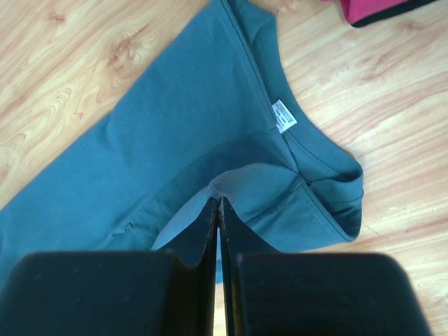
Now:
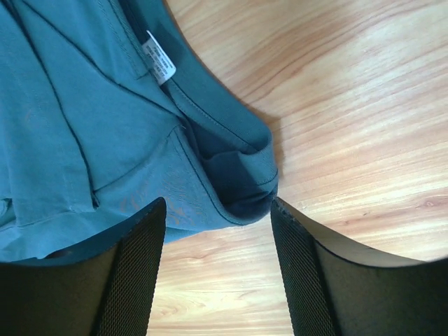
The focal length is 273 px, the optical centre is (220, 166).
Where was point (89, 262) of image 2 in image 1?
on the gripper
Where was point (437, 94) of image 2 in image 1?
out of view
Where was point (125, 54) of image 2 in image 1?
[265, 116]
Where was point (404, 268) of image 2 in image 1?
on the gripper
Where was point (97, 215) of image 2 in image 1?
hidden
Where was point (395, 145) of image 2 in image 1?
[441, 170]
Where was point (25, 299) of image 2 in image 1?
on the gripper
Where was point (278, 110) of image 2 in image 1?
[360, 150]
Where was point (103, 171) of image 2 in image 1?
hidden
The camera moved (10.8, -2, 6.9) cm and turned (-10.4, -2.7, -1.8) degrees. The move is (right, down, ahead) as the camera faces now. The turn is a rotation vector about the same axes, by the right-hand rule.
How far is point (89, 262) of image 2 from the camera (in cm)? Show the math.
Same point in image 1: it moves with the camera, so can't triangulate
Depth ≈ 6.3 cm
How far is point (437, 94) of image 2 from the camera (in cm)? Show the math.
Same point in image 1: out of view, so can't triangulate
Depth ≈ 14.5 cm
